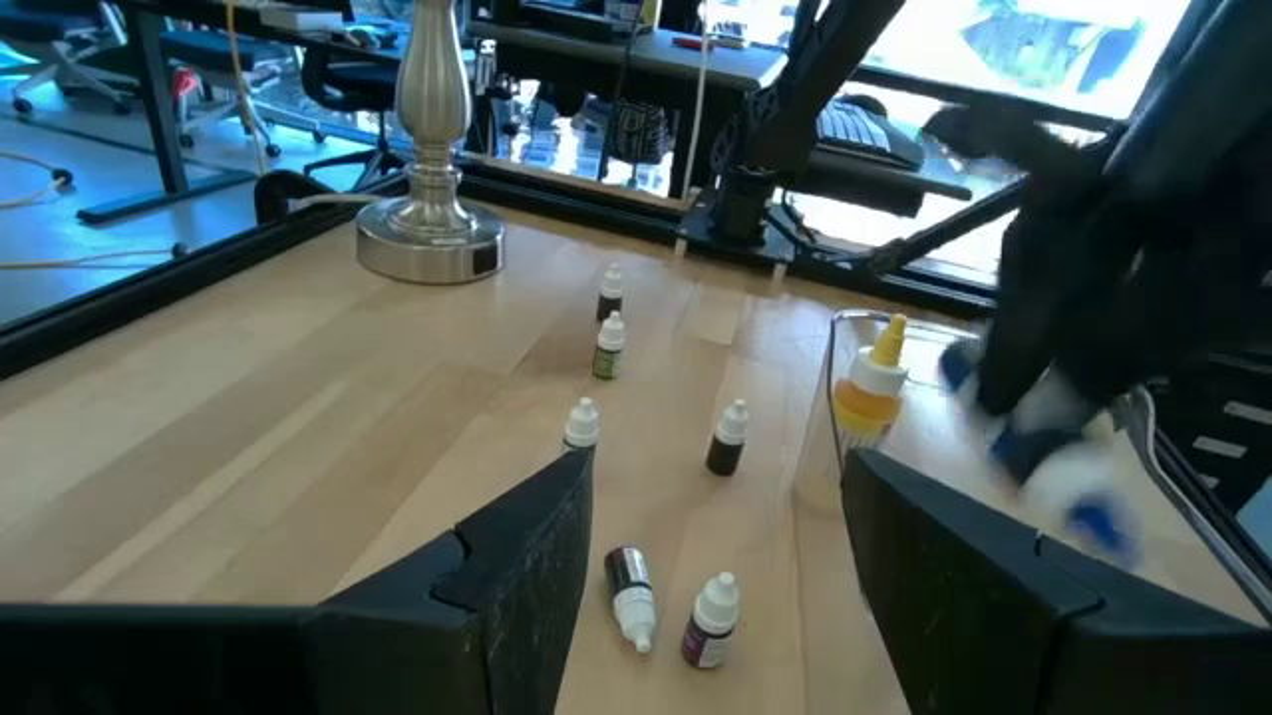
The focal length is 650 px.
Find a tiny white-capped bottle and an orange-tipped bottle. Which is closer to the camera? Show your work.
Tiny white-capped bottle: at (712, 622), depth ≈ 26.1 cm
Orange-tipped bottle: at (867, 390), depth ≈ 32.7 cm
Compare the depths: 26.1 < 32.7
Closer to the camera: tiny white-capped bottle
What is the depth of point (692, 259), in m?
0.69
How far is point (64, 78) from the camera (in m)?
3.55
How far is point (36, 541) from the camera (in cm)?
27.1
